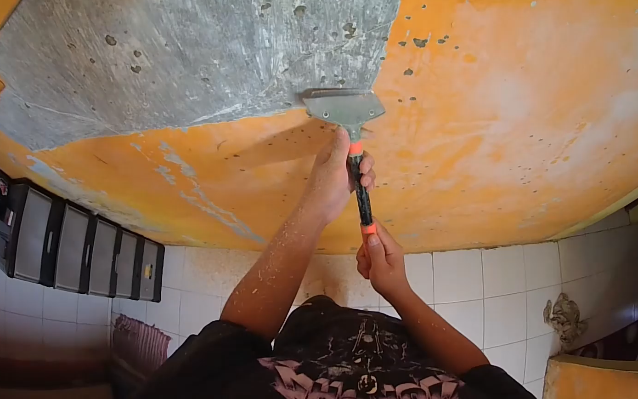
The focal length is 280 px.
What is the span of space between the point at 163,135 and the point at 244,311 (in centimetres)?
34.5

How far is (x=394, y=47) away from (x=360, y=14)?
2.31 inches

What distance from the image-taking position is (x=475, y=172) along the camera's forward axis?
0.575 metres

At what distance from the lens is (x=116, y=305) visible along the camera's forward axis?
5.373 ft

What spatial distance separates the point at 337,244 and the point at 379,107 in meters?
1.163

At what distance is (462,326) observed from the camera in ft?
4.177

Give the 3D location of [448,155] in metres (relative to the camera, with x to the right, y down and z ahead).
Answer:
(0.253, -0.083, 0.509)

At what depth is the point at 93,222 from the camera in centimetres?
108.8

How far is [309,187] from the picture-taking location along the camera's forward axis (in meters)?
0.377

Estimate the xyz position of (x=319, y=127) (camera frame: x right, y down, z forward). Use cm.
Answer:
(0.0, -11.5, 44.2)

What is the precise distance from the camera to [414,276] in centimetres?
142.6

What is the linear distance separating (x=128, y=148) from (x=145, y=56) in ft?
1.010

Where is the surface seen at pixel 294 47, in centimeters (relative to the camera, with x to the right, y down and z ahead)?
(-2.8, -16.9, 28.2)

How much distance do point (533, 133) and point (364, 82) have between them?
34.9cm

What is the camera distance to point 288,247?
38.7cm

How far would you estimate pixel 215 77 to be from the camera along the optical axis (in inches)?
12.89

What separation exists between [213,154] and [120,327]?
190.9cm

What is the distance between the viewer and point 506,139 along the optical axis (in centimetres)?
43.1
